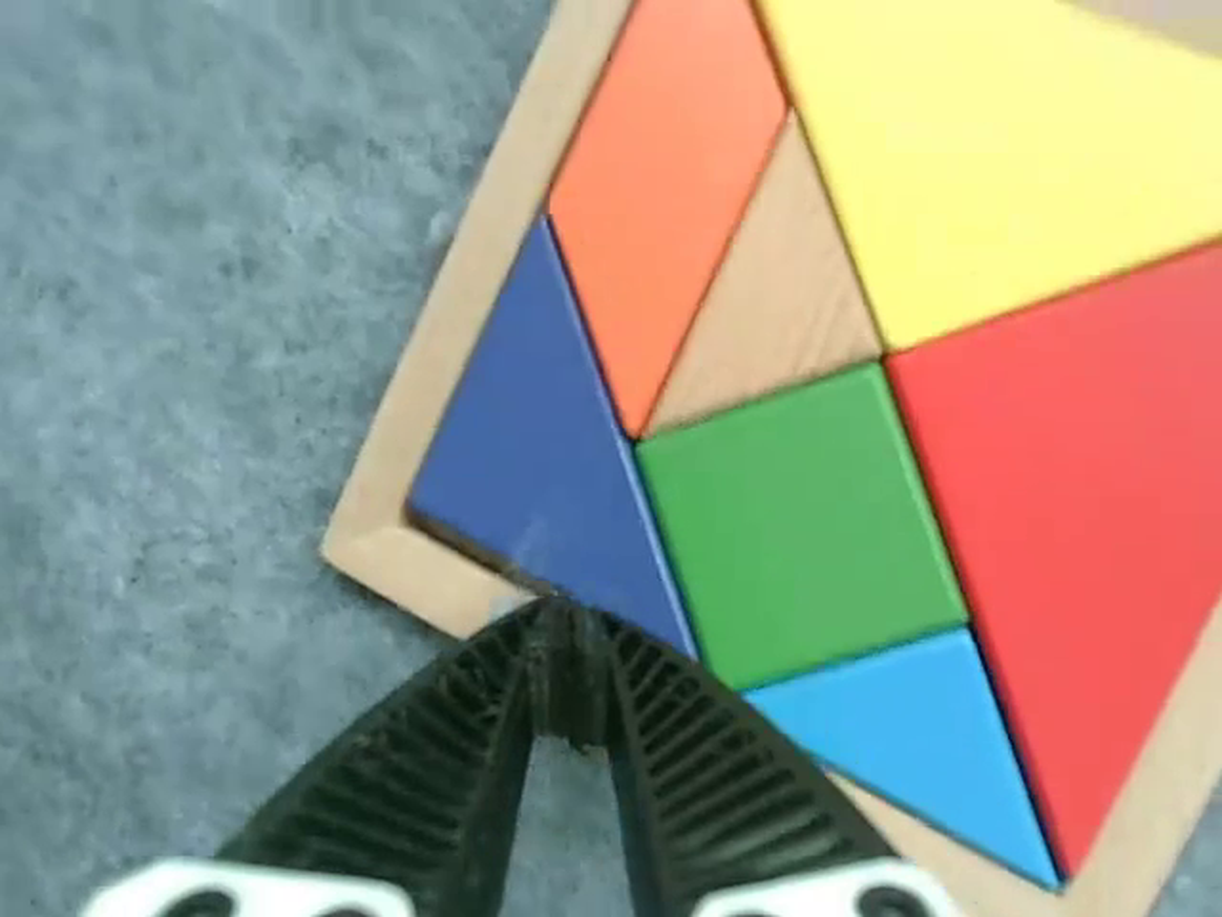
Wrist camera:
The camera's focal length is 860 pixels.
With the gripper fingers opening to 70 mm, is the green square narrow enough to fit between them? yep
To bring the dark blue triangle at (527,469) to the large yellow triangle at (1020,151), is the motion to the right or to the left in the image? right
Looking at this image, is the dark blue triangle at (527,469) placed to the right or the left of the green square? left
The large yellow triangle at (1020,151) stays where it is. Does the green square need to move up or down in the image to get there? up
